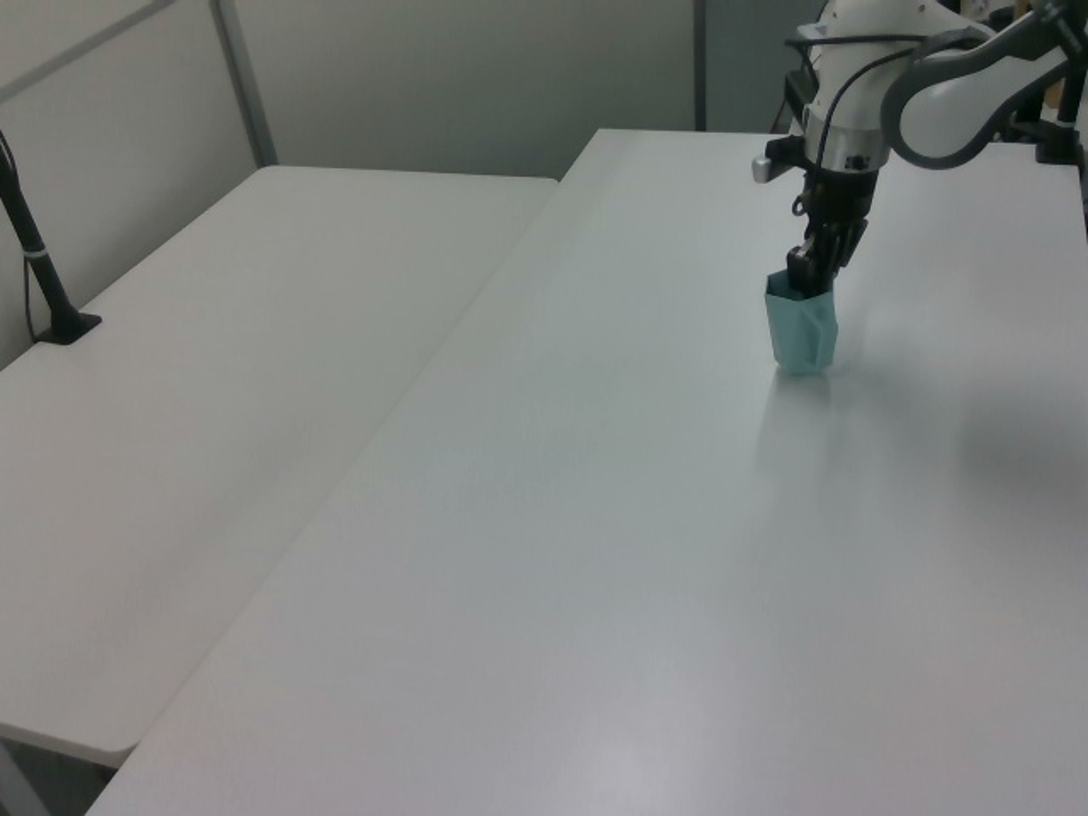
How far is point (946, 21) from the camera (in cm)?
98.4
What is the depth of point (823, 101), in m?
1.057
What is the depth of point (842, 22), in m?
1.001
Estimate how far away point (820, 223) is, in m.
1.128
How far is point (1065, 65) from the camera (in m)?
0.878
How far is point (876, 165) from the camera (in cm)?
107.8
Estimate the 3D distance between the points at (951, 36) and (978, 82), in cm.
10.0
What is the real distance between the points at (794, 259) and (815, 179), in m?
0.091
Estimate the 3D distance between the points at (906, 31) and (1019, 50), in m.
0.135
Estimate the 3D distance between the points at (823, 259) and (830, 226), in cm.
4.5
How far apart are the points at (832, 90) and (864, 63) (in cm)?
4.4
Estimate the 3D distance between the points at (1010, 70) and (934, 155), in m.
0.093
